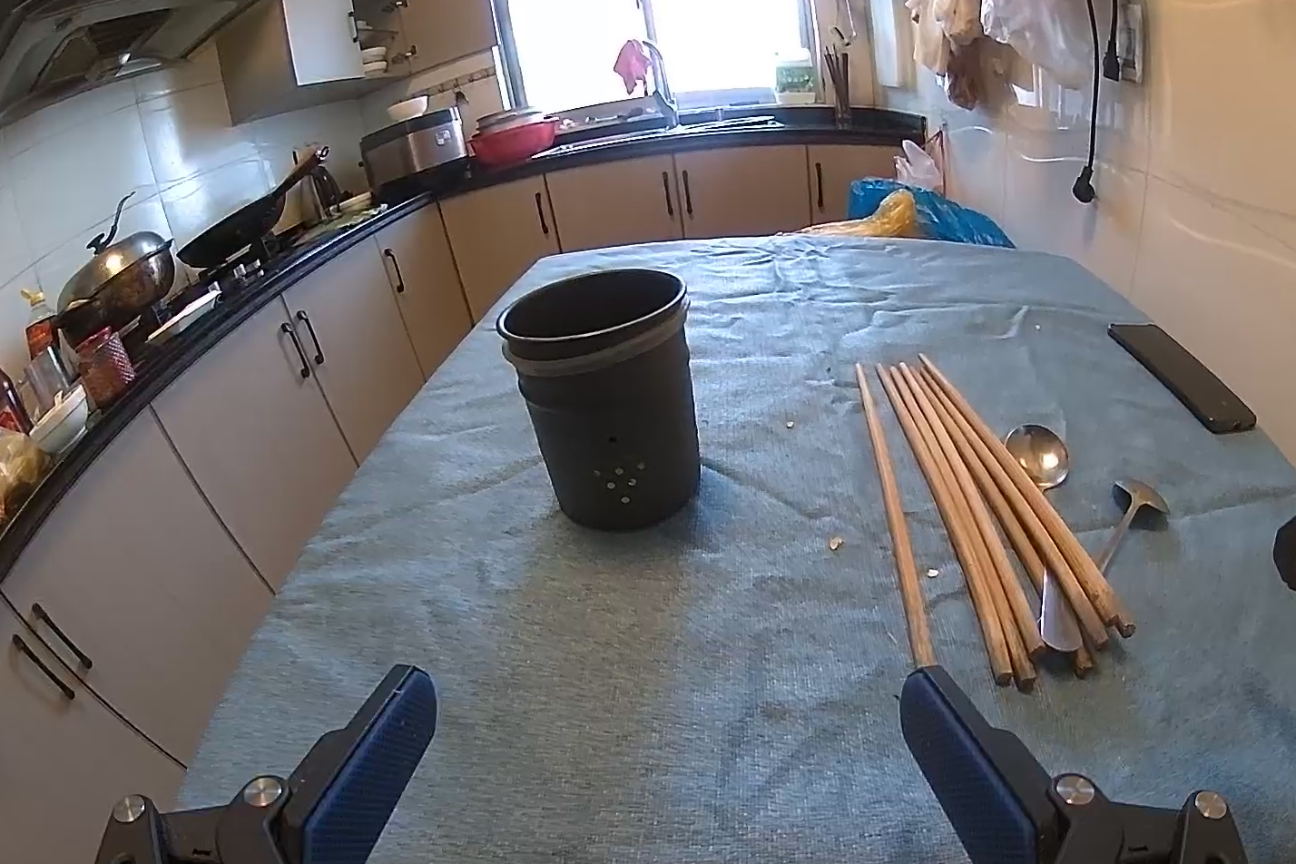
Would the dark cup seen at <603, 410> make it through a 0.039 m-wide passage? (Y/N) N
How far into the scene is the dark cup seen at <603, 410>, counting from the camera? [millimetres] approx. 221 mm
